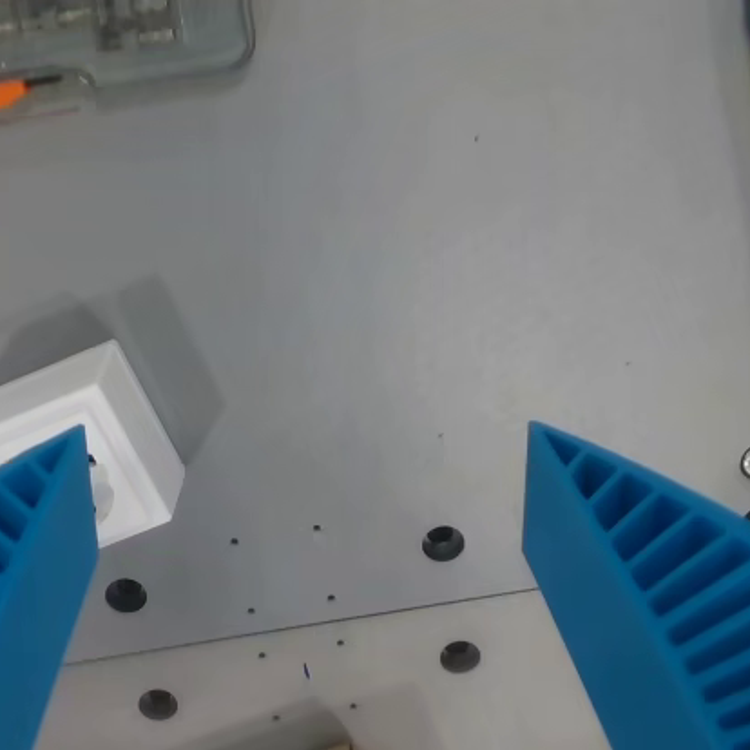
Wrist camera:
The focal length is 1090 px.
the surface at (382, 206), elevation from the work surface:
0.000 meters.
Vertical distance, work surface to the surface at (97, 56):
0.016 meters.
